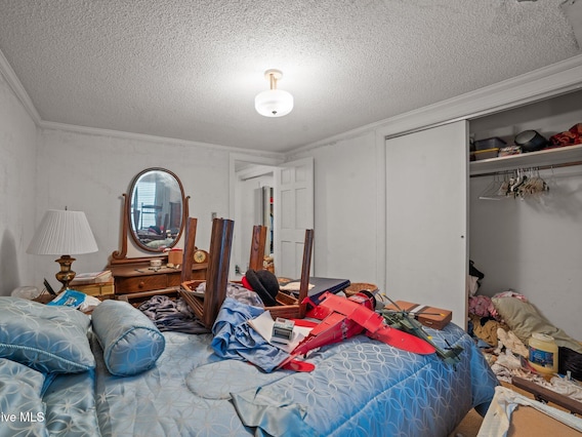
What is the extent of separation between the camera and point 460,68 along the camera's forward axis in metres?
2.10

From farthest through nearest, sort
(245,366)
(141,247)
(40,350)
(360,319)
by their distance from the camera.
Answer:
(141,247) → (360,319) → (245,366) → (40,350)

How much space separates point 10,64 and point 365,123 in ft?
10.2

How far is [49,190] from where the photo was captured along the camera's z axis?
2949 millimetres

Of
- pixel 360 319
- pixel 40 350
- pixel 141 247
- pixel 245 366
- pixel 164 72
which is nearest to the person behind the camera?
pixel 40 350

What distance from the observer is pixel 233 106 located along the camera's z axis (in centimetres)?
266

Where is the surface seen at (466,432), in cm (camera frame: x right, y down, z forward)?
(99, 121, 165)

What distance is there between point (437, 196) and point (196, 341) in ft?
8.38

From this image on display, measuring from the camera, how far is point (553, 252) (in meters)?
2.68

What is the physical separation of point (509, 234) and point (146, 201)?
4040 mm

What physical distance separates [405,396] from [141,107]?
295cm

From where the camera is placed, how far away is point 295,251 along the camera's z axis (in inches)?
167

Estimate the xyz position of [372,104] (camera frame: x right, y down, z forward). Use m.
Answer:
(0.77, -1.08, 2.72)

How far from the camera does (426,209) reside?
9.56ft

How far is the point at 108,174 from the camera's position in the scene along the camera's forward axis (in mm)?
3256

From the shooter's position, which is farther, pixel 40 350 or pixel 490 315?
pixel 490 315

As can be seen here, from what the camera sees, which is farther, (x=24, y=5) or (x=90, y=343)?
(x=24, y=5)

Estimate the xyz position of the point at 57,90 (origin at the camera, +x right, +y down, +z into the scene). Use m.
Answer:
(-1.93, -1.06, 2.26)

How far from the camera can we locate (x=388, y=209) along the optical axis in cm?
323

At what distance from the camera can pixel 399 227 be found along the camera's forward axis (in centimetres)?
314

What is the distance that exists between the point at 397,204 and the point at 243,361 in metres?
2.57

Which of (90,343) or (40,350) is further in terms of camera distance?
(90,343)

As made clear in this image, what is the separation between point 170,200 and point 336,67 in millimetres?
2612
